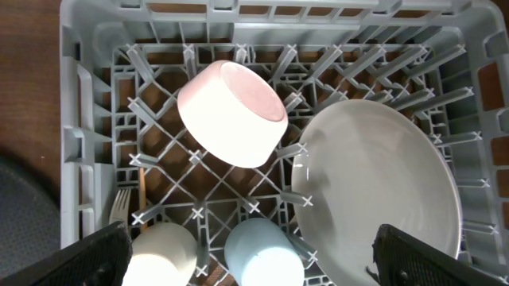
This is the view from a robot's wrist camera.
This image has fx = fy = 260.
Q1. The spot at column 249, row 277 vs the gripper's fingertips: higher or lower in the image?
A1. Lower

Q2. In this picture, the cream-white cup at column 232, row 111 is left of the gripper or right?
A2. Left

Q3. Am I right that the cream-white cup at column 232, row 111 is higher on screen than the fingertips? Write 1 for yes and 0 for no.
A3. 1

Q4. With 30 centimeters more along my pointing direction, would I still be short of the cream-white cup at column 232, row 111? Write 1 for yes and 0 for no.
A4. 0

